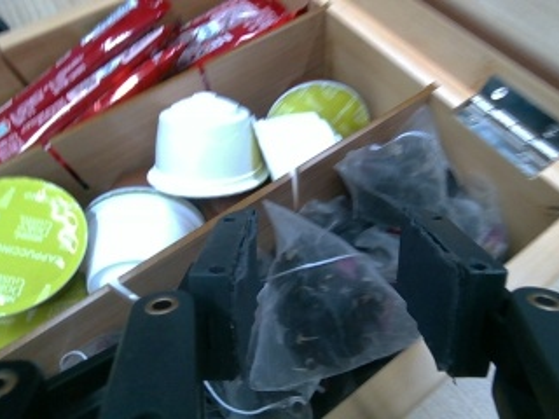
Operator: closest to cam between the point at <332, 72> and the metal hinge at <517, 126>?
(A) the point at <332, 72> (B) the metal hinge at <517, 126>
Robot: B
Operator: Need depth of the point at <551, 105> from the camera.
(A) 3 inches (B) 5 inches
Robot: B
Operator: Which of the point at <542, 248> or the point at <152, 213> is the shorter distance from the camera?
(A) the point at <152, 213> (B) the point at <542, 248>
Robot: B
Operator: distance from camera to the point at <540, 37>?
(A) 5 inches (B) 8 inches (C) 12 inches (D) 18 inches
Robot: A
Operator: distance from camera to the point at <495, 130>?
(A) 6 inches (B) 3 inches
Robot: A
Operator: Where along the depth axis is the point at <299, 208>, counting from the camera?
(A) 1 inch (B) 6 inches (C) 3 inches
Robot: B
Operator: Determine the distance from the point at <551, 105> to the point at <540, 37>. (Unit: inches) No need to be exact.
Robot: 1 inch
